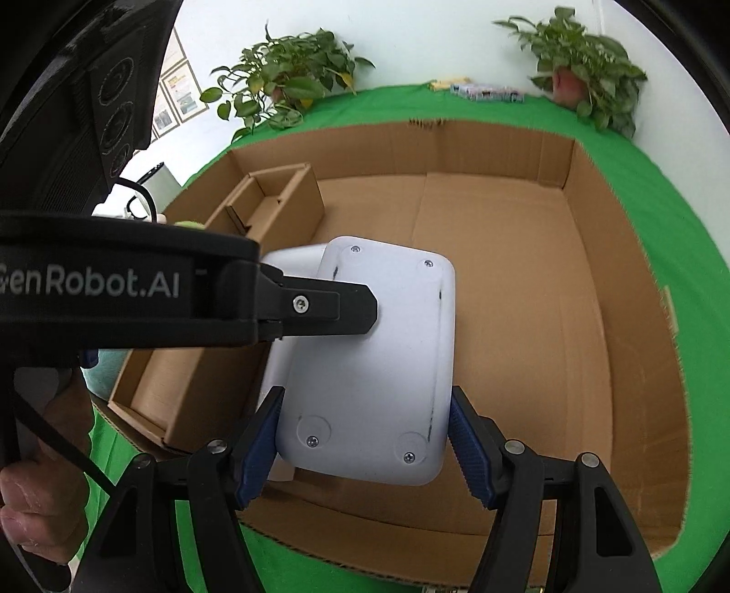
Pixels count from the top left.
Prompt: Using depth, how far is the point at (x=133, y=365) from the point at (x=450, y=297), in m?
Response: 0.234 m

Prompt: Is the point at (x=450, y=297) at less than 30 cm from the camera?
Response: yes

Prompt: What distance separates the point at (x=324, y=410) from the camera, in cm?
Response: 10.0 cm

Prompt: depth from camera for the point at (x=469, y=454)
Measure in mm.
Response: 76 mm

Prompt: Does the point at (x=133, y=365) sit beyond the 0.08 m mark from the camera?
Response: yes

